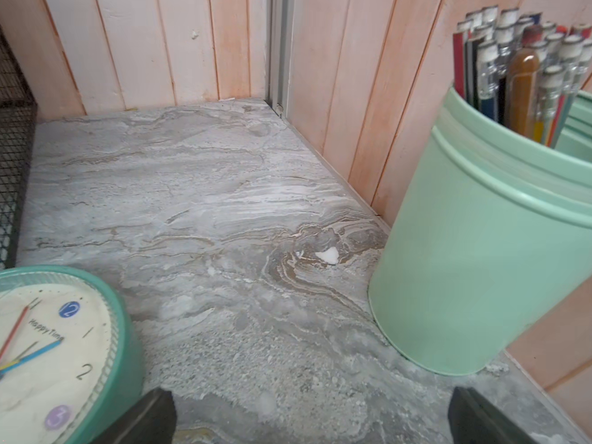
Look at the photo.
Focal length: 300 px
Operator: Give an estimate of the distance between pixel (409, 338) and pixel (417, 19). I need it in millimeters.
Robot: About 270 mm.
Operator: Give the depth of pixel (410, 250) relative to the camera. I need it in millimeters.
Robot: About 183 mm.
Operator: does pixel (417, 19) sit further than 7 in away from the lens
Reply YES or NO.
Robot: YES.
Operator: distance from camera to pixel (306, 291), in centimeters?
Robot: About 24.7 cm.
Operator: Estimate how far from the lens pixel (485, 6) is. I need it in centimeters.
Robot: About 23.0 cm.
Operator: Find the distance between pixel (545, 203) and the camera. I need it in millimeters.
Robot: About 115 mm.
